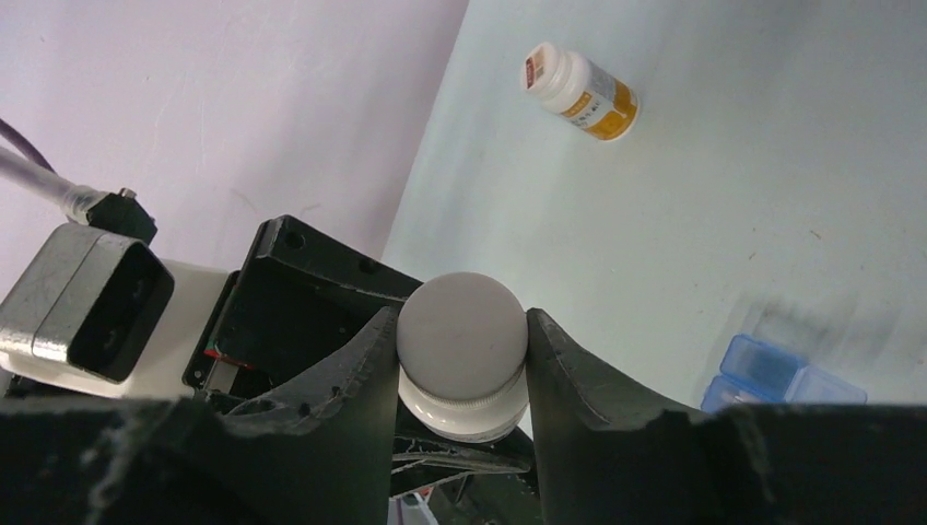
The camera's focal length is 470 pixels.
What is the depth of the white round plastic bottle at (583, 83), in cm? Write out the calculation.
Real size: about 4.5 cm
Opposite edges: (564, 117), (594, 65)
Size in the image = sqrt((594 - 564)^2 + (117 - 65)^2) = 60 px
Distance from the camera = focal length * real size / size in the image = 470 * 4.5 / 60 = 35.2 cm
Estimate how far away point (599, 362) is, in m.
0.099
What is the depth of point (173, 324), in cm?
17.9
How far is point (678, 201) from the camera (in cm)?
36.3
